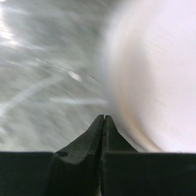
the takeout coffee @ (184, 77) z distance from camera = 7.2 inches.
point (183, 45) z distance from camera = 7.0 inches.
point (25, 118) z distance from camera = 7.4 inches.
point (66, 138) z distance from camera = 7.8 inches.
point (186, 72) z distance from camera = 7.2 inches.
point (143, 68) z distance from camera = 7.2 inches.
